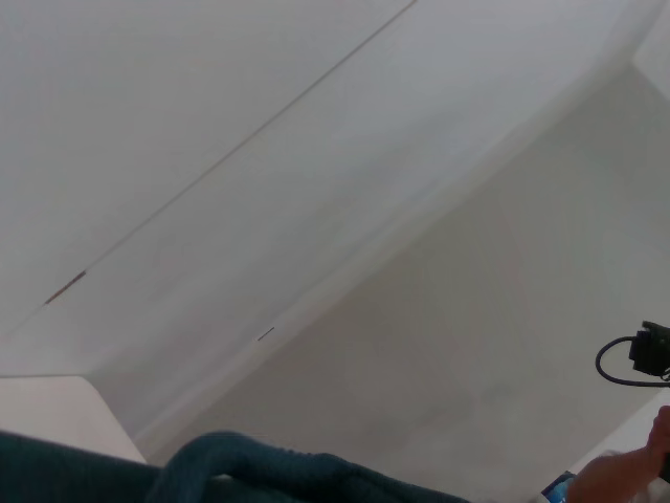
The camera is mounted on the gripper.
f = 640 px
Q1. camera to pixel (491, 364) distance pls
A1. Approx. 162.3 cm.

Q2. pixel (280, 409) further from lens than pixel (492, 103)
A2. Yes.

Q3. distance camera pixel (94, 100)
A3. Approx. 38.9 cm.

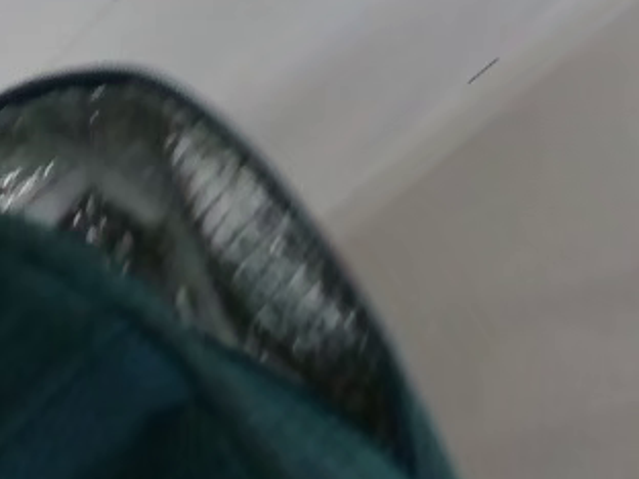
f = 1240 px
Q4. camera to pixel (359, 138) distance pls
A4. Approx. 126.4 cm.

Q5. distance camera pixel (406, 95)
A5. Approx. 123.3 cm.

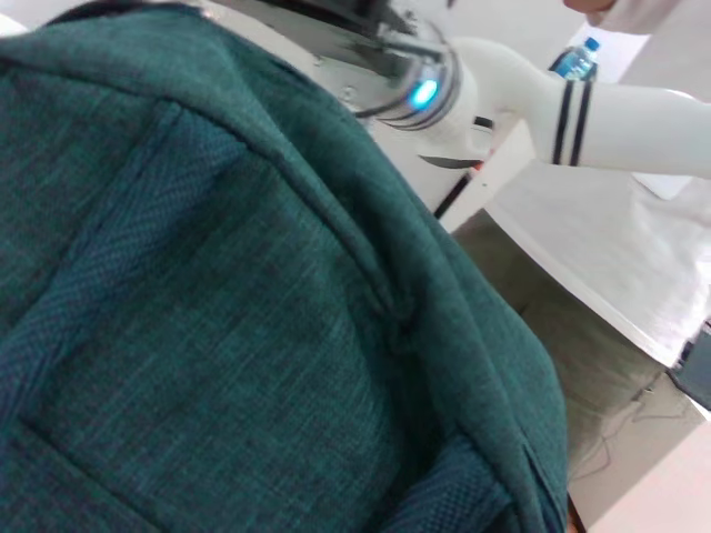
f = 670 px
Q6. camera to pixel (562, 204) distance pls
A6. Approx. 93.5 cm.

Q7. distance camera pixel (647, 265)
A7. Approx. 89.0 cm.

